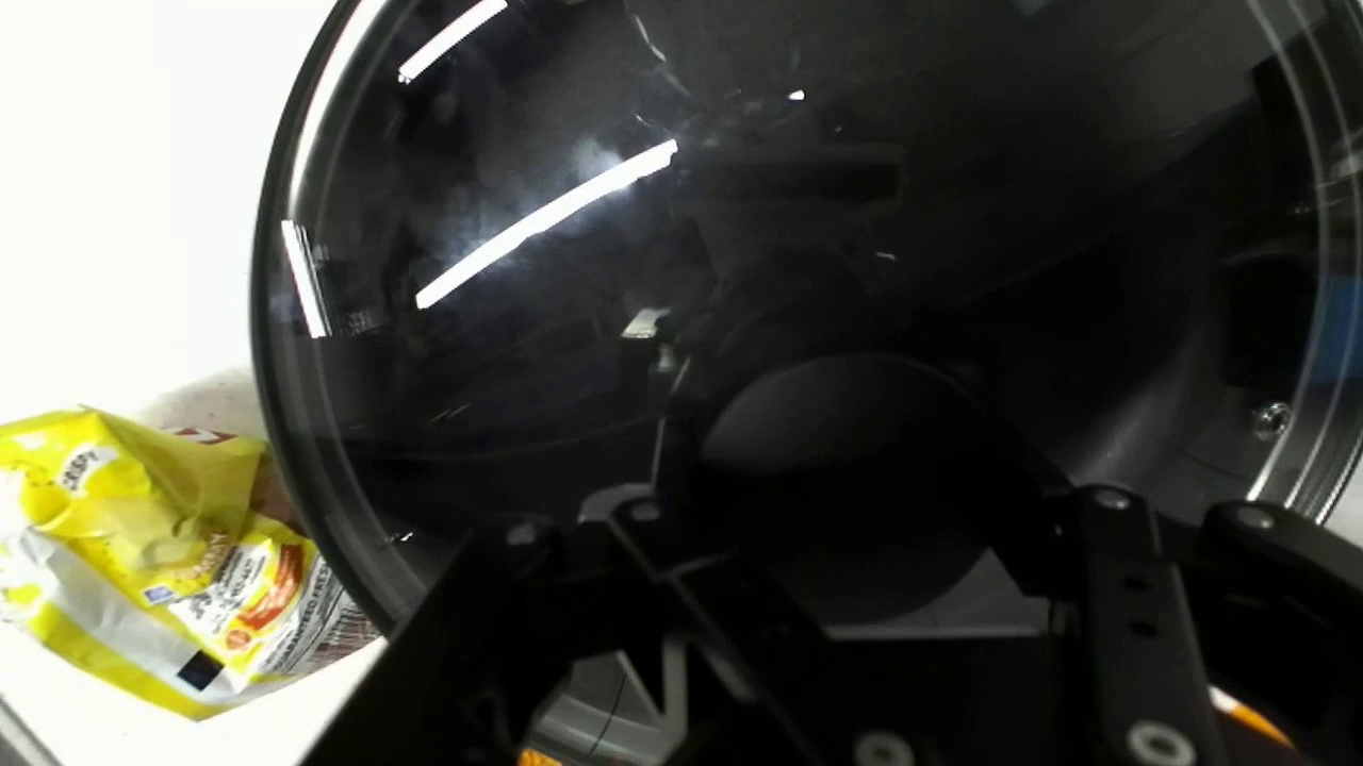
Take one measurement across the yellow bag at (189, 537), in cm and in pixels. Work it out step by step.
Physical span: about 9.1 cm
Endpoints: (189, 433), (189, 717)
Apparent span = 717 - 433 = 284 px
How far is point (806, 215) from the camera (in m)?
0.226
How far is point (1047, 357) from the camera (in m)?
0.236
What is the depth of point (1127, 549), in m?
0.107
